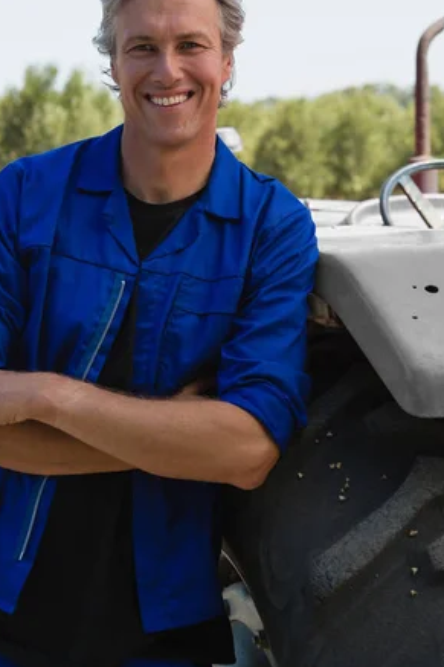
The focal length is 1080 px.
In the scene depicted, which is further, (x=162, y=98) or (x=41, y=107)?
(x=41, y=107)

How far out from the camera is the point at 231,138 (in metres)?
3.29

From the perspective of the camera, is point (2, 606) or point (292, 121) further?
point (292, 121)

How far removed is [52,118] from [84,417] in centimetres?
1895

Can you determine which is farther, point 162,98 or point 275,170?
point 275,170

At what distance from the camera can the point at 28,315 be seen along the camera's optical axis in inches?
64.5

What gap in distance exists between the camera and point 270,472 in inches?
60.9

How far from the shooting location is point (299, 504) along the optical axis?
1.45 m

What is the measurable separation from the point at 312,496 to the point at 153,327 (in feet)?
1.16

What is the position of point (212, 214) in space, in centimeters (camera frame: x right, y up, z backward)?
(-1, 18, -165)

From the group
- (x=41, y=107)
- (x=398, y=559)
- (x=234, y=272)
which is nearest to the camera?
(x=398, y=559)

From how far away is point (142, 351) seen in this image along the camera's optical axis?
5.24 ft

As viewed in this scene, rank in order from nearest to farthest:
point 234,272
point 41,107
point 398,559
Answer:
1. point 398,559
2. point 234,272
3. point 41,107

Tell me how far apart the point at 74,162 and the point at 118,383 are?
1.23ft

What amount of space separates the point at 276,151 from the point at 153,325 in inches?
794

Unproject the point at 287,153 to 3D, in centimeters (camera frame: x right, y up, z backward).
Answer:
(131, 359, -2149)

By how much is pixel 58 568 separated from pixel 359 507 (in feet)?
1.67

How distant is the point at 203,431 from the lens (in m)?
1.45

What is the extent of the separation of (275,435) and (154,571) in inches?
12.3

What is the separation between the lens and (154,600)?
161 cm

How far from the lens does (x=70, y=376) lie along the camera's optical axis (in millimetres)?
1593

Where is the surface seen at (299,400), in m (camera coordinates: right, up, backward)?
(0.11, -0.09, -1.50)

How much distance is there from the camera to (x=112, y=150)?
1.73 m
